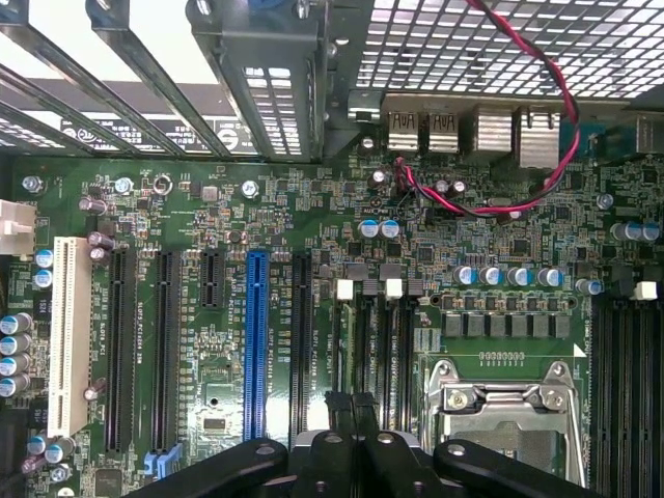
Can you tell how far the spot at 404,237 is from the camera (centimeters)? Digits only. 19.5
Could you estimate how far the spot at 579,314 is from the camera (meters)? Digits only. 0.198
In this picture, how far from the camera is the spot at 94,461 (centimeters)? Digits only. 18.8
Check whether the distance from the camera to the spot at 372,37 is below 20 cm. yes
